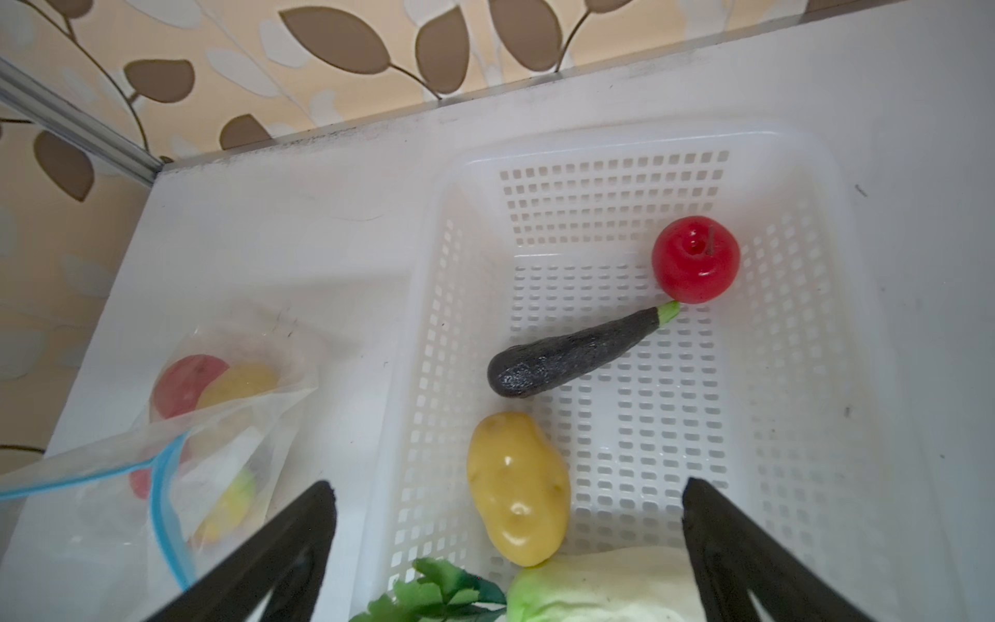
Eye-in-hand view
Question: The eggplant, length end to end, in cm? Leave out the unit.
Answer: 13.7

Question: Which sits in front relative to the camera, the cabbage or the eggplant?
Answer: cabbage

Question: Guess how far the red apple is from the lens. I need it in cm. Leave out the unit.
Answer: 25.3

